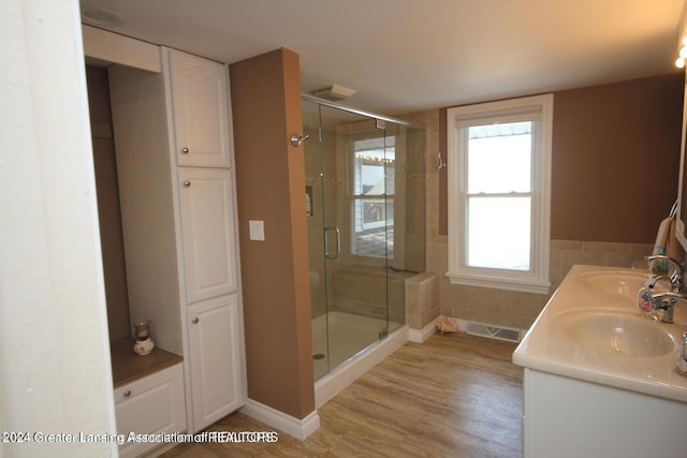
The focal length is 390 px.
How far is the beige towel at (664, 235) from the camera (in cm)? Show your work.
Edge pixels: (668, 216), (658, 255)
Real size ≈ 25.3 cm
Size in the image = √((668 − 658)² + (255 − 216)²) = 40 px
Depth = focal length × real size / size in the image = 390 × 25.3 / 40 = 246.7 cm
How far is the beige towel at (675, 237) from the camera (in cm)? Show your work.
Edge pixels: (676, 218), (676, 259)
Real size ≈ 25.8 cm
Size in the image = 259 − 218 = 41 px
Depth = focal length × real size / size in the image = 390 × 25.8 / 41 = 245.4 cm
